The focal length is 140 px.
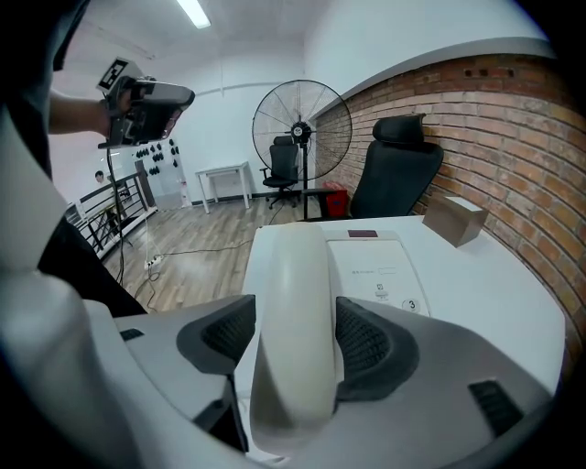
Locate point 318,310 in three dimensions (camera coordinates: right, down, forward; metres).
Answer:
(0.015, 0.052, 0.085)

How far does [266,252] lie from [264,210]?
2068mm

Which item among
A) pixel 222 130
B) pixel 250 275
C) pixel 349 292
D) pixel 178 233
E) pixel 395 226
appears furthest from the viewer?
pixel 222 130

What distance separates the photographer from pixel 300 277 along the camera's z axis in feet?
0.319

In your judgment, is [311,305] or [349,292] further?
[349,292]

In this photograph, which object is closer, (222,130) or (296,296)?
(296,296)

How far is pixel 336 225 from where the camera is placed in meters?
0.330

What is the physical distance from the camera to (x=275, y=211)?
7.174ft

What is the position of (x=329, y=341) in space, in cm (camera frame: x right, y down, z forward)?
(2.1, 6.8, 7.3)

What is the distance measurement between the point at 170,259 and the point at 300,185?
7.949 feet

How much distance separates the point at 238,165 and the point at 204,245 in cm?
125.8

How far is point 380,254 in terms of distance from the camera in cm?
14.9

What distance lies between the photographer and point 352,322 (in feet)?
0.216

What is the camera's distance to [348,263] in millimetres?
144

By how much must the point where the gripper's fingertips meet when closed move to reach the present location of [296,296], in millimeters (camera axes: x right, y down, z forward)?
(8, -10, -18)

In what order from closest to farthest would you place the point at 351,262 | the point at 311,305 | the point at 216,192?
1. the point at 311,305
2. the point at 351,262
3. the point at 216,192

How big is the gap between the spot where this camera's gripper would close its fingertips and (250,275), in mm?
125

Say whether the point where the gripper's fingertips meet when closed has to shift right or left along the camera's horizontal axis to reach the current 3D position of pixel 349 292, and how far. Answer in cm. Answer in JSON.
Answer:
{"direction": "right", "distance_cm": 5.9}

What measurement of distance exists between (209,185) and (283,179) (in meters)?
1.580

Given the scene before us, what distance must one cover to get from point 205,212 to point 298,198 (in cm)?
174.9

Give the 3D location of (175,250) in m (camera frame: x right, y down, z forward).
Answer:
(-1.456, 0.226, 1.388)

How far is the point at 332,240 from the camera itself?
0.551ft

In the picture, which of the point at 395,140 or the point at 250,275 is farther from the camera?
the point at 395,140

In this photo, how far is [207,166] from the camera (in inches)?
91.23

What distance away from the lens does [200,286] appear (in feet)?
3.295

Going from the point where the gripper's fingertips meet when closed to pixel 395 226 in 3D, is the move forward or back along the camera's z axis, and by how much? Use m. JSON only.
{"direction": "forward", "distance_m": 0.215}

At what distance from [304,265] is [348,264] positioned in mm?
62
